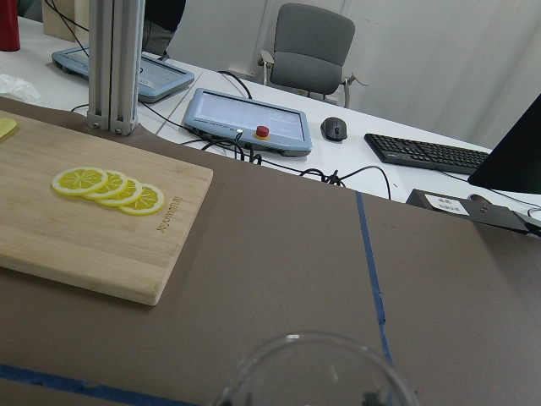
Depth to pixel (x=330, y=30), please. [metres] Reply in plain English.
Roughly 2.125 metres from the viewpoint.
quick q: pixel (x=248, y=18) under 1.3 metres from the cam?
no
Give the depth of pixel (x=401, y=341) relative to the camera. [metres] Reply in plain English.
Roughly 0.418 metres.
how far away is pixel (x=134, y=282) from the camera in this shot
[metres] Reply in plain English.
Depth: 0.366 metres.
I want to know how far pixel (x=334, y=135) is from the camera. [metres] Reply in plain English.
Around 1.039 metres.
